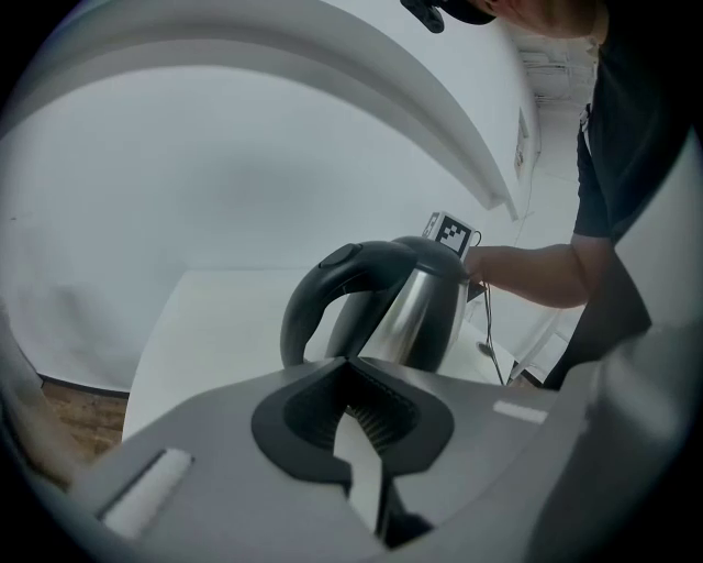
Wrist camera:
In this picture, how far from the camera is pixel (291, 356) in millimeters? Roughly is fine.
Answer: 144 mm.
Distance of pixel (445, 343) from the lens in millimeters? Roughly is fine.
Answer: 144 mm.
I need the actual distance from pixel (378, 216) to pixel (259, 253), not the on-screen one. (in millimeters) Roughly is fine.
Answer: 431 mm.
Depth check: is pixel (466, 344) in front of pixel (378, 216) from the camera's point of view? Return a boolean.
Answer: True
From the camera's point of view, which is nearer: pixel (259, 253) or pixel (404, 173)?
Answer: Pixel (259, 253).
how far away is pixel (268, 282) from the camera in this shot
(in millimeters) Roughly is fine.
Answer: 430 mm.
